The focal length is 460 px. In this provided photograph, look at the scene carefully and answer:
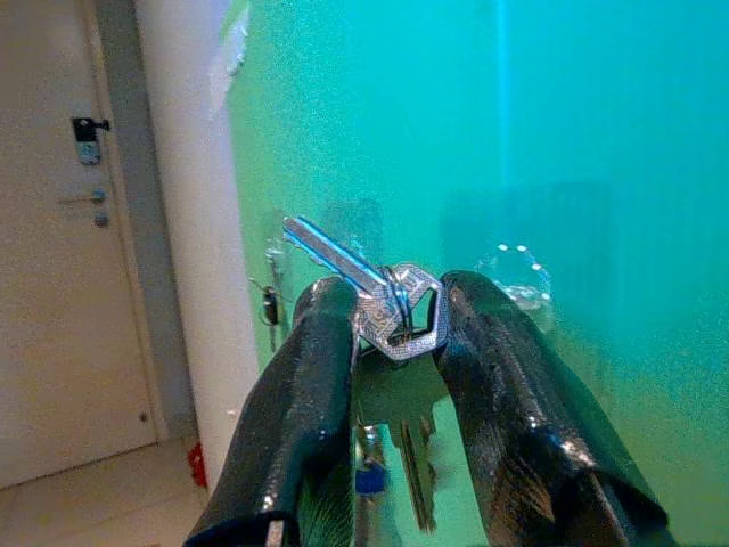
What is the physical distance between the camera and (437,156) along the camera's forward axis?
0.414 ft

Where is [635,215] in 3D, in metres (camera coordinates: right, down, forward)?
(0.049, -0.009, 0.082)

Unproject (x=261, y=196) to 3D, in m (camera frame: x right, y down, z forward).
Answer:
(-0.068, -0.047, 0.301)

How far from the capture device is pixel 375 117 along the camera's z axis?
154mm

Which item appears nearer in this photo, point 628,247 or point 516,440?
point 516,440

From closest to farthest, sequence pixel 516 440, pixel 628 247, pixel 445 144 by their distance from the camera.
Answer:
pixel 516 440 → pixel 628 247 → pixel 445 144

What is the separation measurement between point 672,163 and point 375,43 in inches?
4.01

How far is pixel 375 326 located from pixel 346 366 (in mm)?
29

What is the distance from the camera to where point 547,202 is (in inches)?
3.84

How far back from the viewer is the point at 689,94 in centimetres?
7.2

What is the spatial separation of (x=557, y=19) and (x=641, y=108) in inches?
1.01

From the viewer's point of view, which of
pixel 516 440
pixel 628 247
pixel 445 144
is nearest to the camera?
pixel 516 440

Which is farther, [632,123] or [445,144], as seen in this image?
[445,144]

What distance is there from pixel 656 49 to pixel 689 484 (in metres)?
0.075

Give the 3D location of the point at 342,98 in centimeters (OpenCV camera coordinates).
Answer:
(-0.9, -6.4, 17.4)

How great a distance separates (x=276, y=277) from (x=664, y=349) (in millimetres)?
234

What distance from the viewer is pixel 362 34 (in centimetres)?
15.3

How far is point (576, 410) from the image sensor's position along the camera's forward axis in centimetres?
6.4

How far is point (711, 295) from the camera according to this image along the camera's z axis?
74 millimetres

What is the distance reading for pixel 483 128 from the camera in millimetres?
109

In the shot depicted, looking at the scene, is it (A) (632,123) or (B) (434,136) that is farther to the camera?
(B) (434,136)

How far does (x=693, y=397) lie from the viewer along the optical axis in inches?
3.12

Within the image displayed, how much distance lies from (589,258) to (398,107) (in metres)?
0.076
